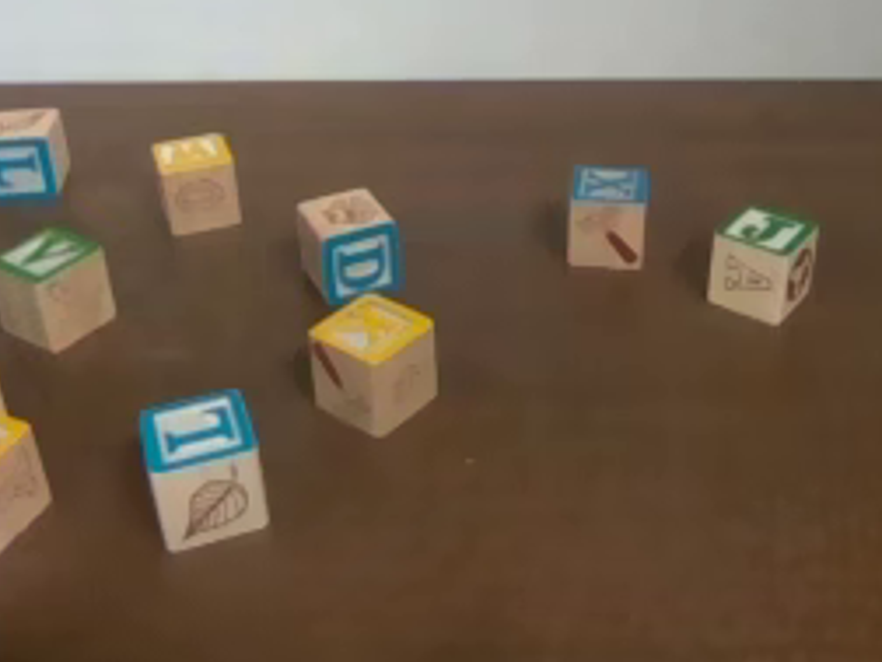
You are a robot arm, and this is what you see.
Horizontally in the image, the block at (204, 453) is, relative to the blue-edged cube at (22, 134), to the right.
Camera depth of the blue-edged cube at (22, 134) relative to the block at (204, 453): farther.
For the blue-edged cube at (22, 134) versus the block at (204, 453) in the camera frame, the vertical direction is up.
